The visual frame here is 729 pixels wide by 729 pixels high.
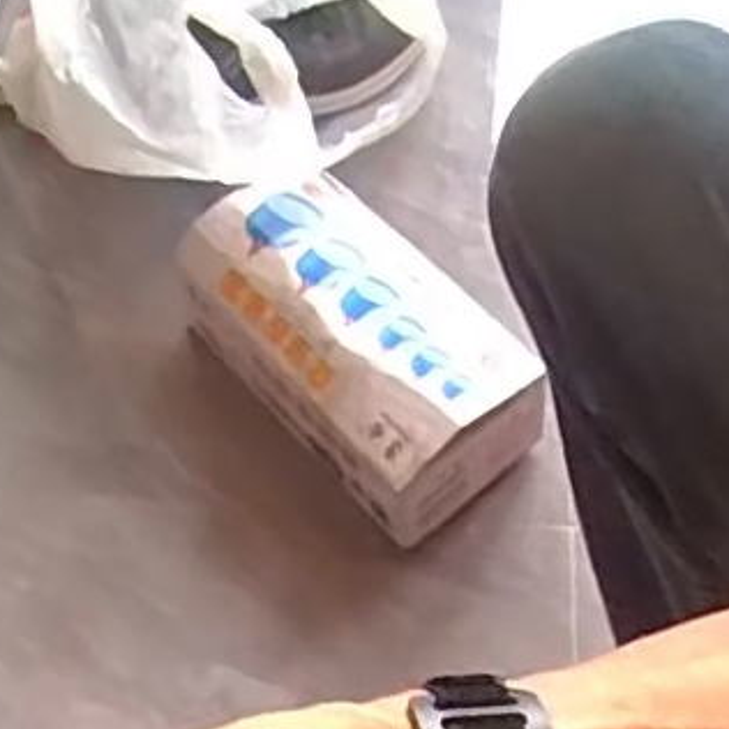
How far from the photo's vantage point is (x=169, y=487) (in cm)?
89.1

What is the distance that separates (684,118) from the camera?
42.0 cm

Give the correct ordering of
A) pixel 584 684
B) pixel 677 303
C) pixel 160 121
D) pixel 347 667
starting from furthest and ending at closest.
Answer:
pixel 160 121
pixel 347 667
pixel 677 303
pixel 584 684

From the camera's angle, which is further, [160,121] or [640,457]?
[160,121]

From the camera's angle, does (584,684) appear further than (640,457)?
No

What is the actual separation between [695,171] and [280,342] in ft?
1.484

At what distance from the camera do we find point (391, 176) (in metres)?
1.055

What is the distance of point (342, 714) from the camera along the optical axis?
0.330 metres

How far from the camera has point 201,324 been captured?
949 mm

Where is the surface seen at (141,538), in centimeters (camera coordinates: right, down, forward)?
(-14.8, 11.6, 85.7)

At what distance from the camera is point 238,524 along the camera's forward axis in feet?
2.880

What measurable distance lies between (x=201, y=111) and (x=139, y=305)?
16.7 cm

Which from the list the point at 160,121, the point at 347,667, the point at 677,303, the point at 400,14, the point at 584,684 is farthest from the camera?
the point at 400,14

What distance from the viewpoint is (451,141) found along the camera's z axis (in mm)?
1096

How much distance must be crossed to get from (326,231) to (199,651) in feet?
0.968

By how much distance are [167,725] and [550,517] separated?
284 millimetres

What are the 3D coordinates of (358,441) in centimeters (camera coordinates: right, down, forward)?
(-0.4, 4.8, 80.5)

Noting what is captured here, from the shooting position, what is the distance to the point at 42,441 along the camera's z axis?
0.911 m

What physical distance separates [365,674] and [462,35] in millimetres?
601

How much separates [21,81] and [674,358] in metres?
0.734

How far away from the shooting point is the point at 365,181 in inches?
41.43

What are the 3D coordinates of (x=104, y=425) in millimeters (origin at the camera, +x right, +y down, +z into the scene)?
(-186, 44, 923)

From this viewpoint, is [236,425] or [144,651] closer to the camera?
[144,651]
